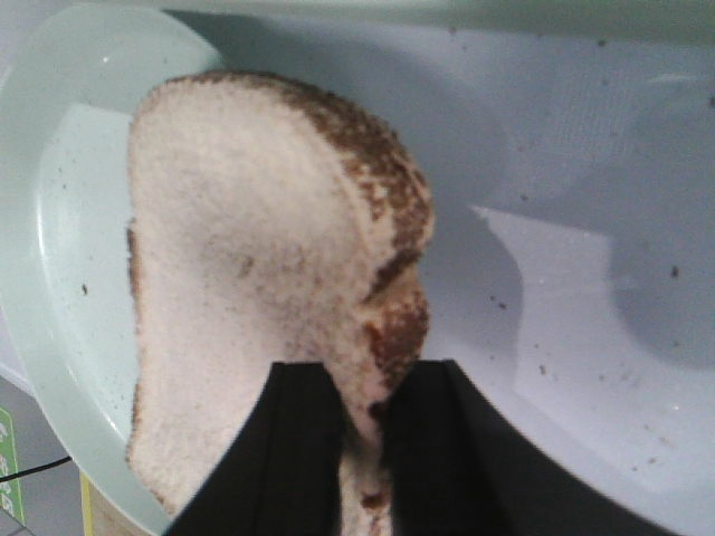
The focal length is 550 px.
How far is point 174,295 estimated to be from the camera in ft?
0.493

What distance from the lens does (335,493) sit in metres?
0.085

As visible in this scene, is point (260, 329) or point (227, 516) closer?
point (227, 516)

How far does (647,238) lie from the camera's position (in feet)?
0.388

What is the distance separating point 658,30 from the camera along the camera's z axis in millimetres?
110

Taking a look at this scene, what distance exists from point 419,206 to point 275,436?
1.85 inches

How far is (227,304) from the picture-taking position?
5.33 inches

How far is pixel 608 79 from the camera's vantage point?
117 mm

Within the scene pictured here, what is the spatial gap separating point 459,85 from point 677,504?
0.109m

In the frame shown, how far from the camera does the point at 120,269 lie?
219 millimetres

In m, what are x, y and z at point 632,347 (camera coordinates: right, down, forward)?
(0.062, 0.021, 0.124)

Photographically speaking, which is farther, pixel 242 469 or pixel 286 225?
pixel 286 225

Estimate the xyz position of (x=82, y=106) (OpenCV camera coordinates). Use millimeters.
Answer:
(-103, -56, 210)

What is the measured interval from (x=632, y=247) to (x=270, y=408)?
8.4 centimetres

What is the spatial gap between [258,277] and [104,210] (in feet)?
0.402

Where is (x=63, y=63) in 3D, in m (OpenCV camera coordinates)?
(-0.103, -0.068, 0.196)

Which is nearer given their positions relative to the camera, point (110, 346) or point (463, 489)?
point (463, 489)

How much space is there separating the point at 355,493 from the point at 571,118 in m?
0.091

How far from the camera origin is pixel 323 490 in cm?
7.7

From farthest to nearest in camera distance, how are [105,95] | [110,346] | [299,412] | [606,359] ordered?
[110,346] > [105,95] > [606,359] > [299,412]

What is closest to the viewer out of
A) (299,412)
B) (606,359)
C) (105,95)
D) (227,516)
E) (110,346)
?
(227,516)

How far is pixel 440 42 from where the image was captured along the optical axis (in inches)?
5.29

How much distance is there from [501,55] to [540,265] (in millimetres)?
50
